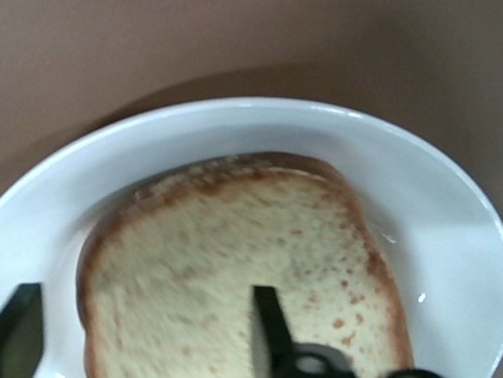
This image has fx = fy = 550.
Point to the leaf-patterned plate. not found
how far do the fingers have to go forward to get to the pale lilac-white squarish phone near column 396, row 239 can't see any pale lilac-white squarish phone
